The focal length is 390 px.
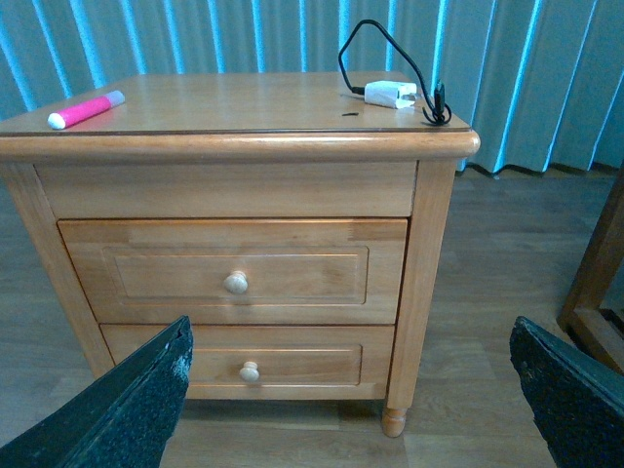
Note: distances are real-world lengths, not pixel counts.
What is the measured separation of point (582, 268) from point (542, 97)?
0.883 metres

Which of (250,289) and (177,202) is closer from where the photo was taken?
(177,202)

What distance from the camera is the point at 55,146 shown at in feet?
1.174

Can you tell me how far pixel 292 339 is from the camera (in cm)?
49.7

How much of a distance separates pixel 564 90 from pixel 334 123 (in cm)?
133.6

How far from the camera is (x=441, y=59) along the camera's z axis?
1.311 meters

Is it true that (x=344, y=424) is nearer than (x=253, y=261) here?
No

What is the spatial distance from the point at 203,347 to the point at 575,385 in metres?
0.488

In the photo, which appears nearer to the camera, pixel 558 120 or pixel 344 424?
pixel 344 424

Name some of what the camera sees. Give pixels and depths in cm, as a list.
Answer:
- drawer (147, 277): 44.8 cm

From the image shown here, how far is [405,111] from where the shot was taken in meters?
0.411

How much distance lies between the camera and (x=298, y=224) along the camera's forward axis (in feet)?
1.333

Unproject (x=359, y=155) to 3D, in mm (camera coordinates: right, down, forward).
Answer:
(43, -77, 360)

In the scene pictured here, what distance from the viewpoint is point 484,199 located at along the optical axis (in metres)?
1.352

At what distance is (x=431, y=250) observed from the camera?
422mm

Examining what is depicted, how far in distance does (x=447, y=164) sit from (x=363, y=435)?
1.529 ft

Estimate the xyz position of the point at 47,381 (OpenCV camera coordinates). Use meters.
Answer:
(-0.496, 0.267, 0.718)

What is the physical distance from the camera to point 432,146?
352 millimetres
